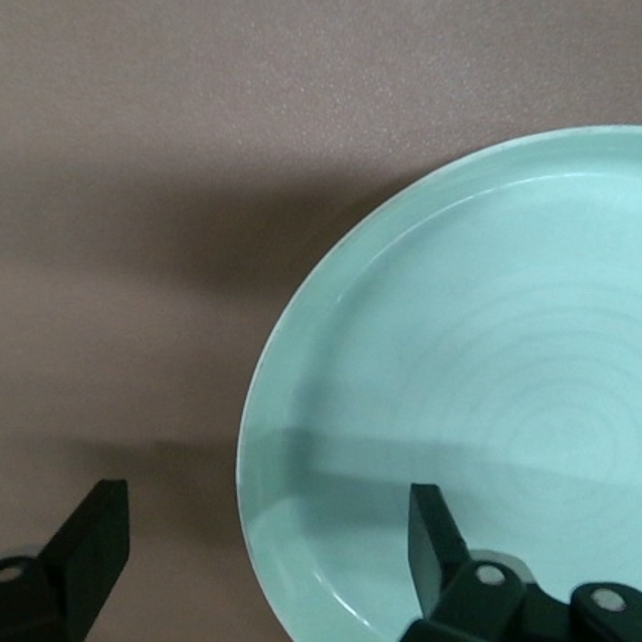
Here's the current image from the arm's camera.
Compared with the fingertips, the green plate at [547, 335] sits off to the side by 7.7 cm right.
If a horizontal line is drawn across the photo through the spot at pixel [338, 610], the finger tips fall above it.
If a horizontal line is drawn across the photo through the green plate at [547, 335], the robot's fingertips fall below it.
